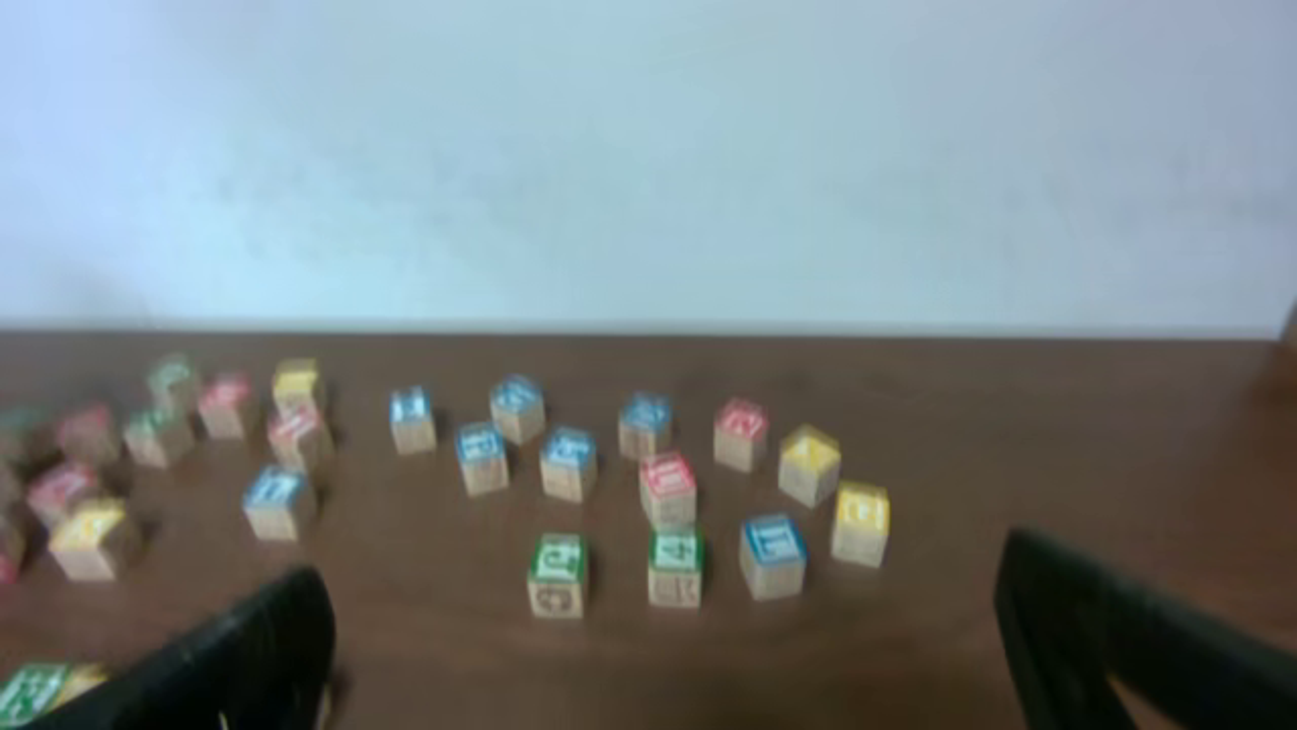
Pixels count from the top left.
Is it left or right that the yellow cube near 862,518 needs to move in order to be horizontally centred in the image?
A. left
B. right
A
the spot where the block near 773,548 is: what camera-relative move (left/right, up/down, forward/back) gets the yellow cube near 862,518 there?
A. right 0.058m; down 0.013m; back 0.020m
B. left 0.058m; down 0.013m; back 0.020m
B
Hey, quick question: would the block near 773,548 be too wide for the gripper if the fingers open to 0.09m?
A. No
B. Yes
A
Is the yellow cube near 862,518 thinner than 0.013m across?
A. Yes
B. No
B
